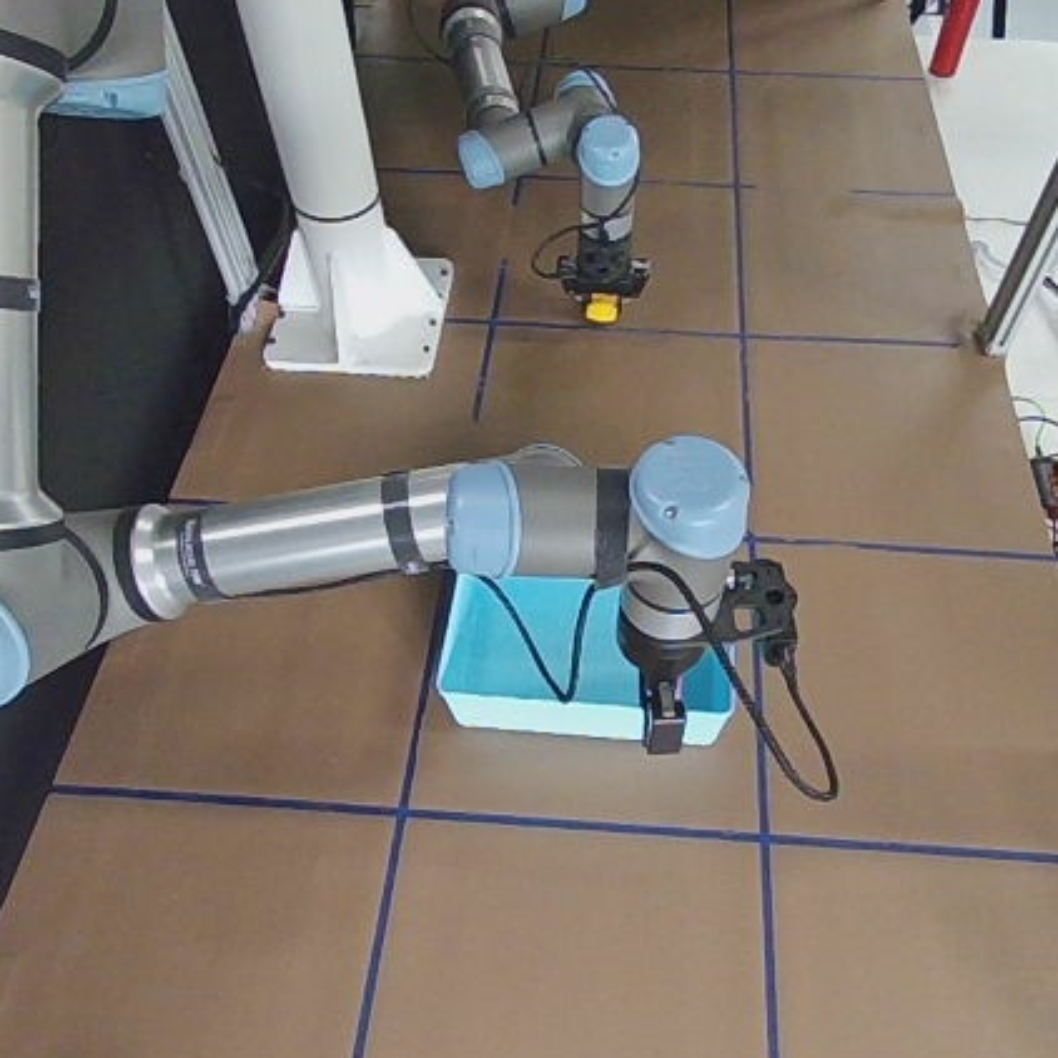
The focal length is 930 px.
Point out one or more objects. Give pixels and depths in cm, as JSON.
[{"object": "red fire extinguisher", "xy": [963, 3], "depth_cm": 199.0}]
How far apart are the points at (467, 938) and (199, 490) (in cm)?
71.5
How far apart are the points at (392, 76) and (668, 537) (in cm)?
171.9
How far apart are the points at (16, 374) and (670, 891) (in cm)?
75.8
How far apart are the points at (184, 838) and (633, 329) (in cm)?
96.4
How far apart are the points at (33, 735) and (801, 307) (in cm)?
127.0
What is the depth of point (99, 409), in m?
1.263
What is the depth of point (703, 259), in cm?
157.7
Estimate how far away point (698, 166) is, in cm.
173.1
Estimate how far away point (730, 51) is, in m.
1.977
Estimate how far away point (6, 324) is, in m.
0.576
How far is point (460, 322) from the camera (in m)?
1.472
